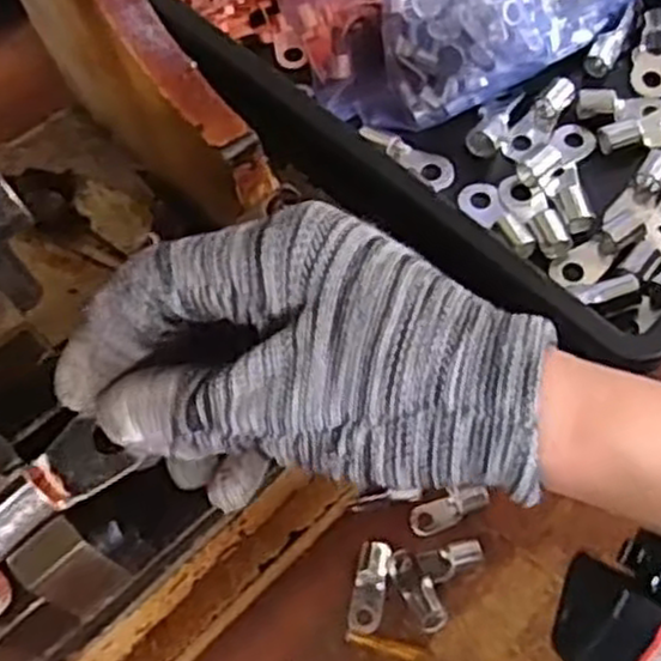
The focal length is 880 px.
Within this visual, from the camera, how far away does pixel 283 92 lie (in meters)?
0.386

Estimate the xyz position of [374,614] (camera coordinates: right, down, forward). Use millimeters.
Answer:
(19, 107, 345)

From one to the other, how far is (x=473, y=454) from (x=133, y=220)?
0.840ft

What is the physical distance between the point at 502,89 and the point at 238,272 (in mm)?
254

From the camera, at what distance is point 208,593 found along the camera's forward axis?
1.124 feet

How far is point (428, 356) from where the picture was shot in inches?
8.31

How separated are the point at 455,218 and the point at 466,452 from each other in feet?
0.504

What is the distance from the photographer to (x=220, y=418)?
0.228 metres

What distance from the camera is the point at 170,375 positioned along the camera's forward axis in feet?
0.781

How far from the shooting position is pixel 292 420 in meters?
0.217

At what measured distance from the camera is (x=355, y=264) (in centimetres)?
21.9

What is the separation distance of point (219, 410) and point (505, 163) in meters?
0.257

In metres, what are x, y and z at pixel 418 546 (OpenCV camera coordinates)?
(0.037, 0.086, 0.358)

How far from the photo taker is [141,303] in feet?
0.779

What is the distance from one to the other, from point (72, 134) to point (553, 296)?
10.15 inches

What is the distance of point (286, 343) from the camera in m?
0.219

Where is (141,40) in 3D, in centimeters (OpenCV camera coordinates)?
(-6.7, -10.6, 32.4)
